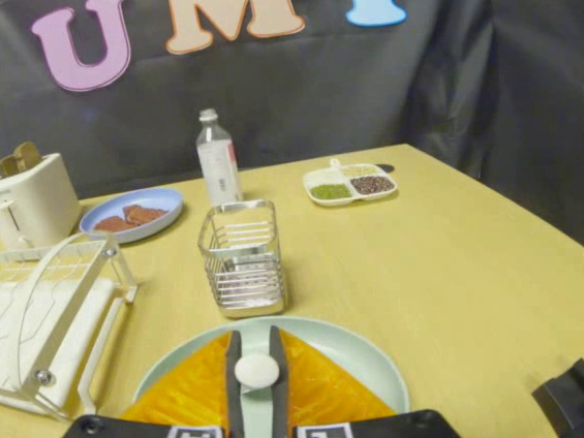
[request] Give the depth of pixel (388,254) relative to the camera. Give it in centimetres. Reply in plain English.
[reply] Pixel (388,254) appears at a camera distance of 43.7 cm.
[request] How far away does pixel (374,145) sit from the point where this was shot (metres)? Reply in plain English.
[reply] The camera is separated from pixel (374,145) by 0.885 m.
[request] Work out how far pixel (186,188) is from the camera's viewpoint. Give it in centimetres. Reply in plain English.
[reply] Pixel (186,188) appears at a camera distance of 73.6 cm.
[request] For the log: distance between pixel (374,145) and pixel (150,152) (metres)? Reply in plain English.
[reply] A string stretched from pixel (374,145) to pixel (150,152) would measure 0.607 m.
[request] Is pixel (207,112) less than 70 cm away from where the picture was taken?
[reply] yes
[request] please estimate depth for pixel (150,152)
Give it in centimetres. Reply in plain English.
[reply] Pixel (150,152) lies at roughly 83.2 cm from the camera.
